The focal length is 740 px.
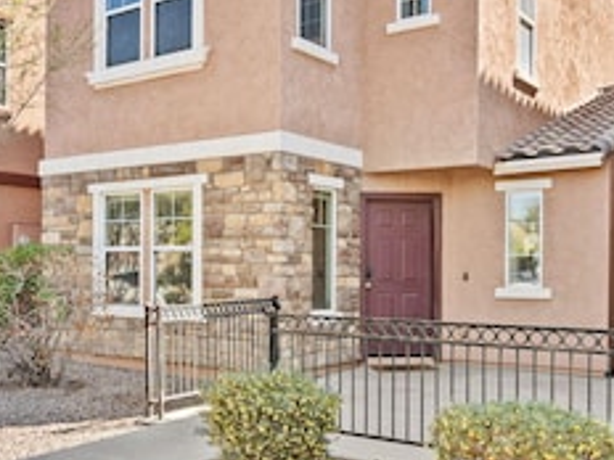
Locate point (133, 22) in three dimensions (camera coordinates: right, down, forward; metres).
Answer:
(-2.93, -3.42, 12.15)

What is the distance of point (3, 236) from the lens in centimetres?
1507

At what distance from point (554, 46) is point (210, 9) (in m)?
6.86

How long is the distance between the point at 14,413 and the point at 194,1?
6713 millimetres

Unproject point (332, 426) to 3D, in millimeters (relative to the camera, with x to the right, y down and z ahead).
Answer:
(162, 1567, 5881)

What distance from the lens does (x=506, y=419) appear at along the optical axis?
4590 mm

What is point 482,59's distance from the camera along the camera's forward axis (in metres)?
11.8

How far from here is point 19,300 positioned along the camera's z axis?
1074cm

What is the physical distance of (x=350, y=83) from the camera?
40.3 feet

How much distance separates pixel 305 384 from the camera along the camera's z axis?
5.96m

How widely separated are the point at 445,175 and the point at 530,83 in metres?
2.18

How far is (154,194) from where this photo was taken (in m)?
11.9

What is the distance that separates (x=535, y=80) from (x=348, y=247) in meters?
4.62

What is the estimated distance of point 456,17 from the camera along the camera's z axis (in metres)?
11.8

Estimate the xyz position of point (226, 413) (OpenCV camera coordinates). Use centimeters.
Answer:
(-66, 146, 574)

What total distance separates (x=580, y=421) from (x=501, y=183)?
8.29 meters

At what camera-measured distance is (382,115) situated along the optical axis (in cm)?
1243

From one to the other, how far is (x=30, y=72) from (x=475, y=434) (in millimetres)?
13170
